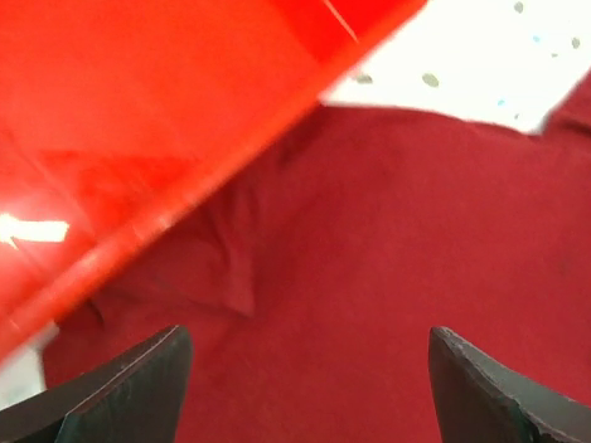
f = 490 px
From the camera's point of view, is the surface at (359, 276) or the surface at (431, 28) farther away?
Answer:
surface at (431, 28)
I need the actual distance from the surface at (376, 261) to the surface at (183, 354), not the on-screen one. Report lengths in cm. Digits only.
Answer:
23.8
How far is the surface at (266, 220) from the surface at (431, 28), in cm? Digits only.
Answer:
22.3
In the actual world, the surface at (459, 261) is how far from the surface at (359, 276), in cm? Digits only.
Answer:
8.9
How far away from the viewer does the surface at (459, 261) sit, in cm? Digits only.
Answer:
38.3
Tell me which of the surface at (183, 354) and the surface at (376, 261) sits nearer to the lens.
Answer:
surface at (183, 354)
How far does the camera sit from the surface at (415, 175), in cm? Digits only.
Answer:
38.0
